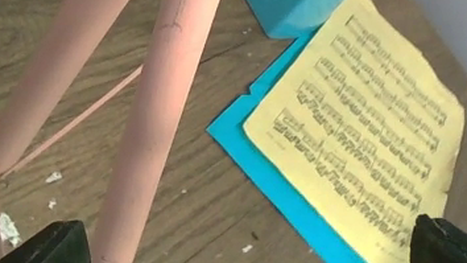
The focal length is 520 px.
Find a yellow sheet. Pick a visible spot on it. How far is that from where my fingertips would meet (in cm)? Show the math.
Where the fingertips would meet: pixel (249, 250), depth ≈ 9.5 cm
Yellow sheet: pixel (360, 123), depth ≈ 52.4 cm
Forward = object depth - fingertip depth = 52.4 - 9.5 = 42.9 cm
Right of the fingertips ≈ 11.5 cm
Down from the fingertips ≈ 2.8 cm
Straight-line distance = √(forward² + right² + down²) = √(42.9² + 11.5² + 2.8²) = 44.5 cm
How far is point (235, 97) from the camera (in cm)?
45.0
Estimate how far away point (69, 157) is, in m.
0.339
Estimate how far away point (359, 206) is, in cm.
46.4
